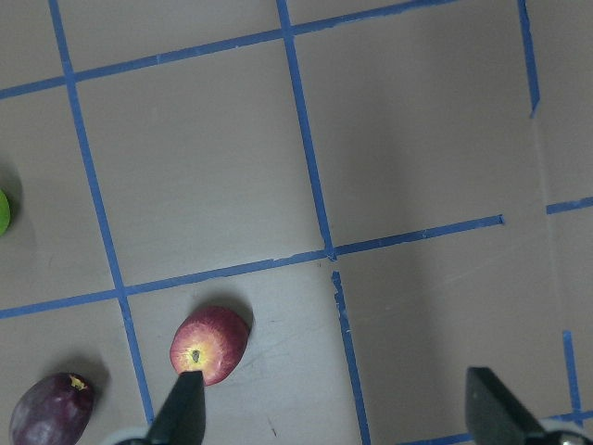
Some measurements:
fingertip move to the purple apple at (52, 408) (cm; use signs: + is right and down and forward) = [-26.6, 16.1, 25.8]
the red apple at (208, 345) horizontal offset from tool tip (cm; positive means right) = -10.2
the red apple at (208, 345) depth from viewpoint (cm) = 41.9
